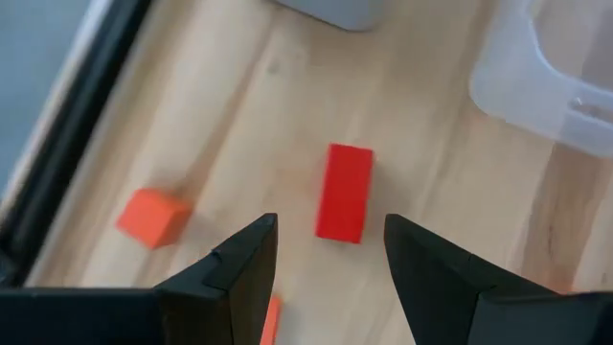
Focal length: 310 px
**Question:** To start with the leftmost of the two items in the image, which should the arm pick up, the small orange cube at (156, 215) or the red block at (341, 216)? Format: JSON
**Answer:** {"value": "the small orange cube"}

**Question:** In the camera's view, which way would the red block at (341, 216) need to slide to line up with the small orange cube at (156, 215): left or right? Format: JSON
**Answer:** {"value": "left"}

